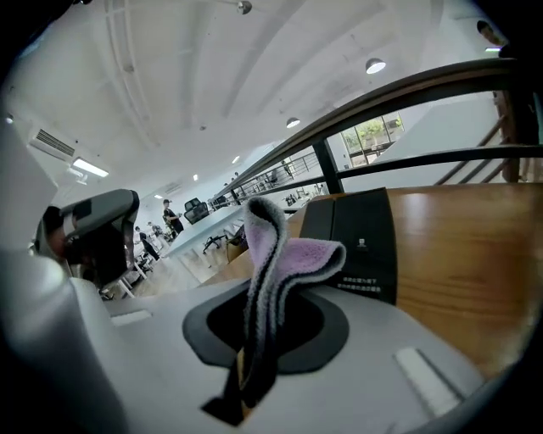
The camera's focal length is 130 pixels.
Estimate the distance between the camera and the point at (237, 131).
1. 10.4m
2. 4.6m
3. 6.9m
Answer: 2. 4.6m
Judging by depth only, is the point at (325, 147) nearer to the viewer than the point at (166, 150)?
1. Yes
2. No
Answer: 1. Yes
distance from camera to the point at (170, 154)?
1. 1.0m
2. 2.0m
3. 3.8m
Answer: 3. 3.8m
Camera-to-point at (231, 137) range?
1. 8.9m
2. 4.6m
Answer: 2. 4.6m
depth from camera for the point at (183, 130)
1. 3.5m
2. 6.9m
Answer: 1. 3.5m
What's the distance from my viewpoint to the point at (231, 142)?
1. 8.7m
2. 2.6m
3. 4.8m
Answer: 3. 4.8m
